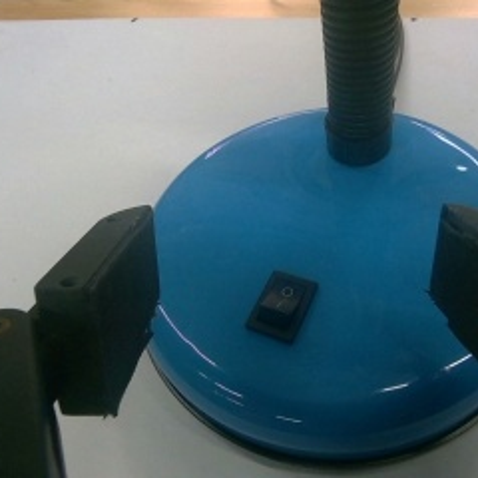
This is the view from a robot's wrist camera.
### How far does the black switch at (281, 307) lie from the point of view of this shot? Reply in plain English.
Close to 12.7 cm.

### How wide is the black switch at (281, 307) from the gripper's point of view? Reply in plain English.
1.4 cm wide.

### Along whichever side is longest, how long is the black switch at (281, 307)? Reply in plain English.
Around 2.0 cm, longest side.

